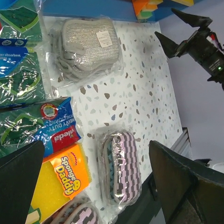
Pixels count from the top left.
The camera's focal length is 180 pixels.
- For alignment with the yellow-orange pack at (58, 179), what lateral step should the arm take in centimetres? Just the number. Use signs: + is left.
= 5.7
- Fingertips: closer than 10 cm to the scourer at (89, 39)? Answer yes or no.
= no
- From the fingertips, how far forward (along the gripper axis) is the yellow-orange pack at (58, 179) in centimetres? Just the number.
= 2.0
